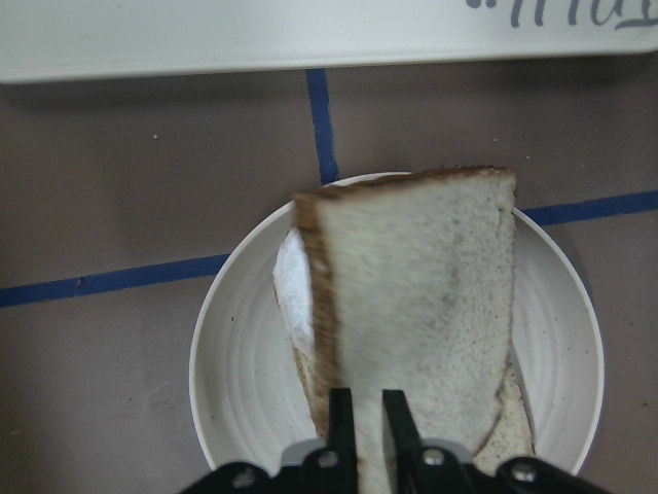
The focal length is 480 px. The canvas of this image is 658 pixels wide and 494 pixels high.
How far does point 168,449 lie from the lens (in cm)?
25.9

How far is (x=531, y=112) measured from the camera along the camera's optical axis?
245 millimetres

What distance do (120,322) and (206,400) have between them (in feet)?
0.21

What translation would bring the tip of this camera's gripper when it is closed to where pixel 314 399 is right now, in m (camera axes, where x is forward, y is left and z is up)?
(0.044, 0.019, -0.008)

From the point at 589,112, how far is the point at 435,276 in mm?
132

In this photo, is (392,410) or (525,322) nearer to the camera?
(392,410)

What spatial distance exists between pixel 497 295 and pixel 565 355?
0.06 m

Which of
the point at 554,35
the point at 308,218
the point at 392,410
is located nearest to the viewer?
the point at 392,410

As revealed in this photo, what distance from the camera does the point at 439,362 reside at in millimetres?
204

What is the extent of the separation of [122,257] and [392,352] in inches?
5.96

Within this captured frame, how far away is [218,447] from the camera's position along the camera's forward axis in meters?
0.23

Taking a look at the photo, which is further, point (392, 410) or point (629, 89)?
point (629, 89)

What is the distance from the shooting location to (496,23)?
0.788ft

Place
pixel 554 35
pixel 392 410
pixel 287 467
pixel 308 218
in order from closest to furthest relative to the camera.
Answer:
pixel 287 467 → pixel 392 410 → pixel 308 218 → pixel 554 35

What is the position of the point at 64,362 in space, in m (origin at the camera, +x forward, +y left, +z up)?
(0.256, 0.143, -0.062)

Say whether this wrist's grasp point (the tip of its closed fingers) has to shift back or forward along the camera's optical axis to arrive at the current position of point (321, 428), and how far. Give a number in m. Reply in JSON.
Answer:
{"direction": "forward", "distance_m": 0.045}

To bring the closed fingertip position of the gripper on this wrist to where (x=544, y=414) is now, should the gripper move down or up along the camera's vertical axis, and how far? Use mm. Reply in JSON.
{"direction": "down", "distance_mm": 28}

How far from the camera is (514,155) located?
24.7 cm

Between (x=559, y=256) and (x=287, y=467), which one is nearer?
(x=287, y=467)

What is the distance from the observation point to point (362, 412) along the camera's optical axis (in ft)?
0.64

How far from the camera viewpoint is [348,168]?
24.8cm

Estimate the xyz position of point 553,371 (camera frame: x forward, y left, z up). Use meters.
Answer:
(0.243, -0.113, -0.063)

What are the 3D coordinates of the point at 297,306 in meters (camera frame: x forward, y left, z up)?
(0.224, 0.016, -0.028)

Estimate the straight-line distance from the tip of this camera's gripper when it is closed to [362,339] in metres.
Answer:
0.03

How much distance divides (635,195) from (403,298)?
0.15m

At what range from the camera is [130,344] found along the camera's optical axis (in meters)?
0.26

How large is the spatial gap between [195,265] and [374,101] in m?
0.13
